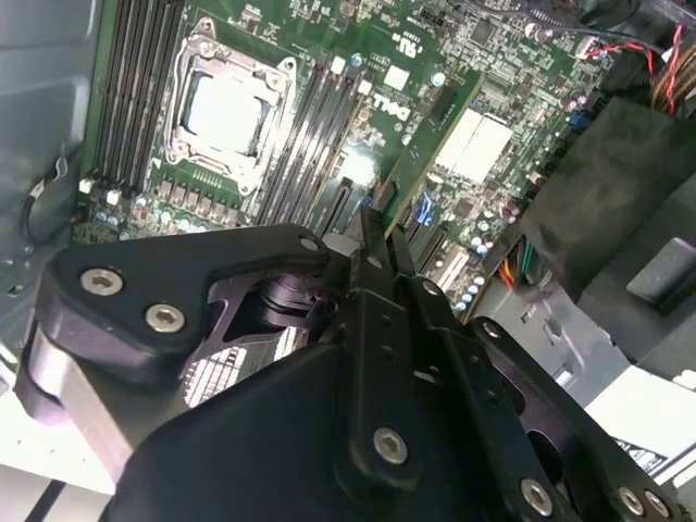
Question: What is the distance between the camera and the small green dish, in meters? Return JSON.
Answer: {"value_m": null}

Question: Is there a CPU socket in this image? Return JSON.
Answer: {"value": true}

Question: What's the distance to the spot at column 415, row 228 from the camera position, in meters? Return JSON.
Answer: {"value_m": 0.324}

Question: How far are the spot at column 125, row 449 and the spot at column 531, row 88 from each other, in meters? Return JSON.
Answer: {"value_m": 0.300}

